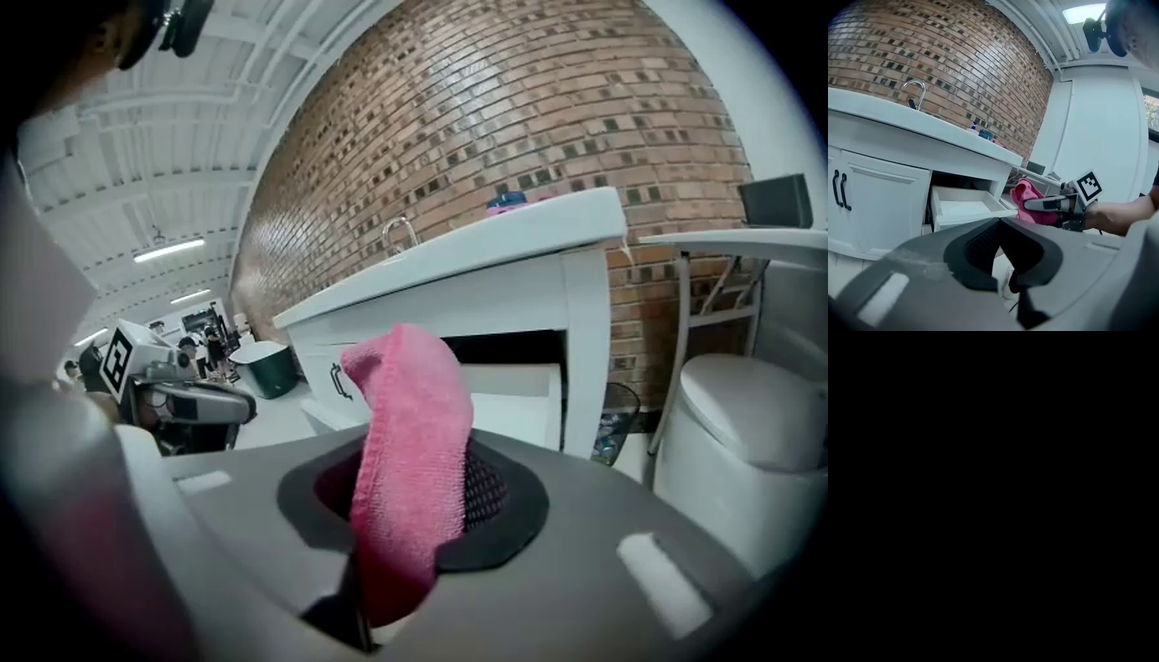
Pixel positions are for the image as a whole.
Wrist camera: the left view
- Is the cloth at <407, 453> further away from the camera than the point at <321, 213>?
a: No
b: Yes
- a
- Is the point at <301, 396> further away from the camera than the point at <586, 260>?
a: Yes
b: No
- a
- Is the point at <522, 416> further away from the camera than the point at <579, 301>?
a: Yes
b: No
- a
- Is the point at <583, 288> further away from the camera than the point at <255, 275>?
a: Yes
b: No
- b
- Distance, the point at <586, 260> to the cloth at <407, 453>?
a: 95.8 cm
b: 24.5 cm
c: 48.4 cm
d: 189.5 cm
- b
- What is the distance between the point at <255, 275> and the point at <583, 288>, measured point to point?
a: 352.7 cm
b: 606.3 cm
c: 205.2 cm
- a
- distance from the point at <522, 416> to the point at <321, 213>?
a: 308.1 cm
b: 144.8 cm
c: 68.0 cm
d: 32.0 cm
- b
